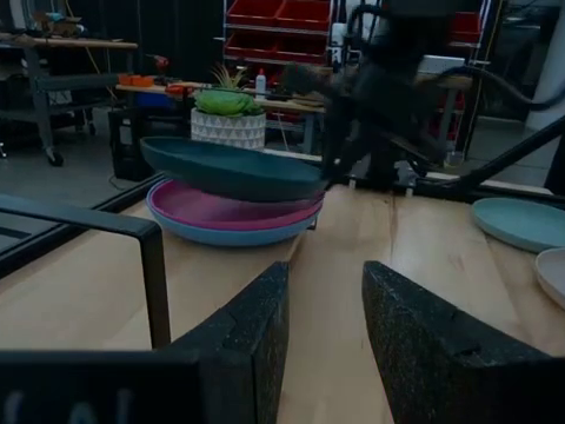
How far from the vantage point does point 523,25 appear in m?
4.004

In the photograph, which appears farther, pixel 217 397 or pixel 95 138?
pixel 95 138

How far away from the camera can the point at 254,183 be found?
36.7 cm

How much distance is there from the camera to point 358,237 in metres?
0.528

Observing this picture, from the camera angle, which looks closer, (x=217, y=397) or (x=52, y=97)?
(x=217, y=397)

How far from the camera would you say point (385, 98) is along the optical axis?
32.9 cm

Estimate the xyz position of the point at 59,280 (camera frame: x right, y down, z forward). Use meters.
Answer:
(-0.220, 0.068, 0.383)

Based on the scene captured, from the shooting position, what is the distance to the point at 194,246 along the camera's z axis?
459 mm

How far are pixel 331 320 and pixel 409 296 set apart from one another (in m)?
0.294

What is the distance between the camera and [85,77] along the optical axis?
359.7 centimetres

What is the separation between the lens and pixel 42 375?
1.38 inches

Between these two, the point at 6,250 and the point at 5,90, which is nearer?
the point at 6,250

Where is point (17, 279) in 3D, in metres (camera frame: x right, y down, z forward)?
(-0.262, 0.067, 0.383)

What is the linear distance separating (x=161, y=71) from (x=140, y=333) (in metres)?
3.695

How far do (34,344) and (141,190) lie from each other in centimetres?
35.2

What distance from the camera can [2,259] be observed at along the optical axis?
1.279 feet

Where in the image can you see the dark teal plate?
(232, 167)

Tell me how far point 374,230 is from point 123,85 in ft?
10.788
